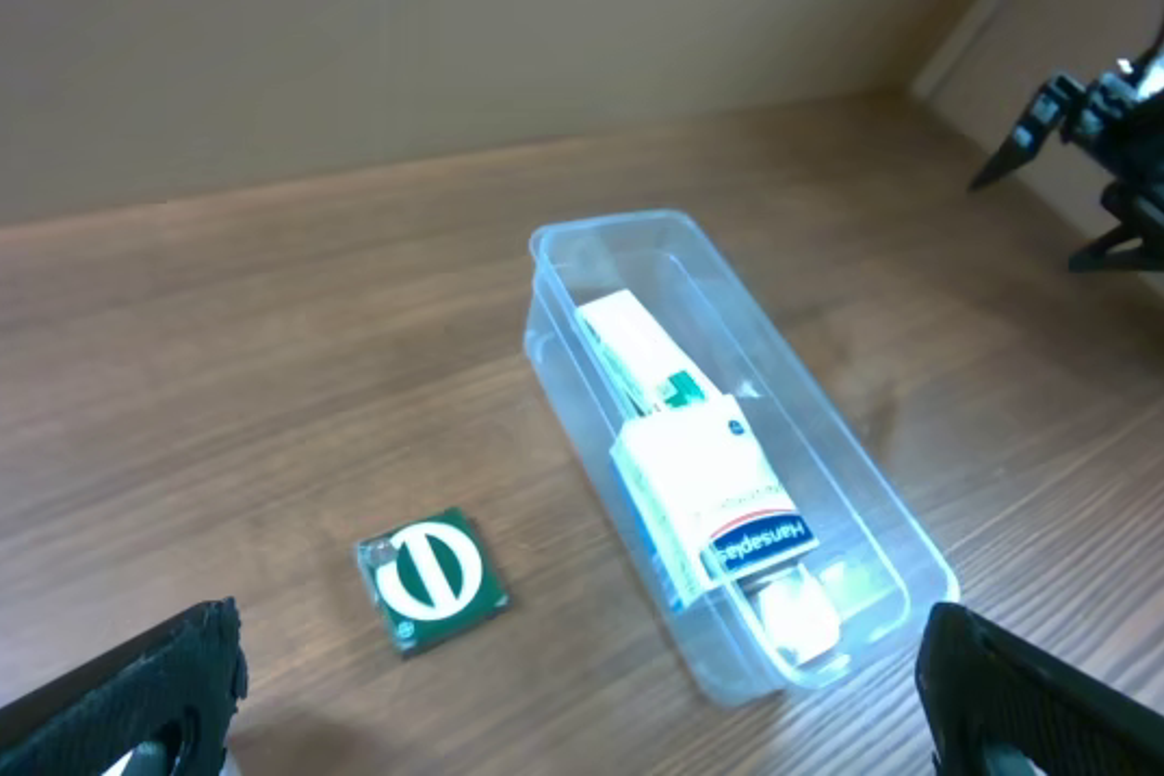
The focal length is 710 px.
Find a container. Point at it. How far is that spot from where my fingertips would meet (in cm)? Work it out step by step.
Where the fingertips would meet: pixel (577, 637), depth ≈ 9.5 cm
Container: pixel (638, 252), depth ≈ 52.8 cm
Ahead = object depth - fingertip depth = 52.8 - 9.5 = 43.3 cm
Right of the fingertips ≈ 4.1 cm
Down from the fingertips ≈ -13.5 cm
Distance = √(ahead² + right² + down²) = √(43.3² + 4.1² + (-13.5)²) = 45.5 cm
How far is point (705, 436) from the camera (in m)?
0.42
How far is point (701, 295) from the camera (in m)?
0.52
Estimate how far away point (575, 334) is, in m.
0.43
